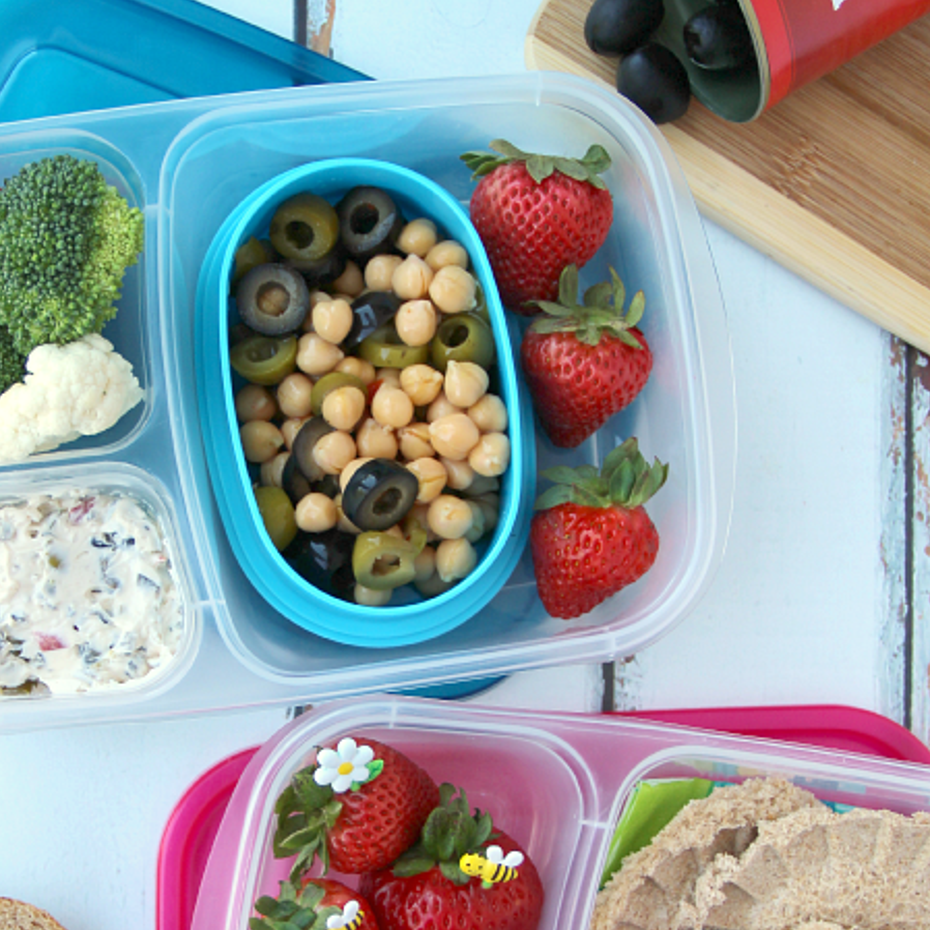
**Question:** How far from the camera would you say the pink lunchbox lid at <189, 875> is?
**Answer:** 481mm

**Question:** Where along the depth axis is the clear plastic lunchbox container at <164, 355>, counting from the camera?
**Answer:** 458mm

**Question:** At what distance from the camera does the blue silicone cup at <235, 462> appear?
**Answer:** 456mm

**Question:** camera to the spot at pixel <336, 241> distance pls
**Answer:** 457mm

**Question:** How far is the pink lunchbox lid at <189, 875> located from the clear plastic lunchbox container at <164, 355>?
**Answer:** 139mm

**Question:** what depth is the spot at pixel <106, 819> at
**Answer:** 483mm

